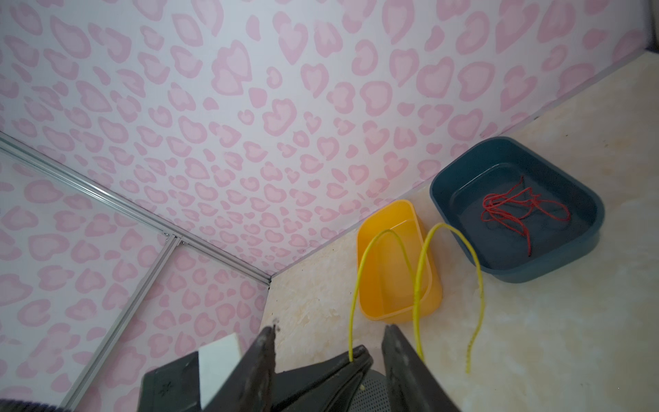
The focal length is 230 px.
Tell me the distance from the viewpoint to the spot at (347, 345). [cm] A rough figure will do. 52 centimetres
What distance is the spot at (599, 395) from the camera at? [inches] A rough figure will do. 10 inches
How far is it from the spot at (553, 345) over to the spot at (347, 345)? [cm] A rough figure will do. 36 centimetres
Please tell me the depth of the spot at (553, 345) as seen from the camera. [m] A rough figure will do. 0.29 metres
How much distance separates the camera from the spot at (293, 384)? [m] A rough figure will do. 0.16 metres
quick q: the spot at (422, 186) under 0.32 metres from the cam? no
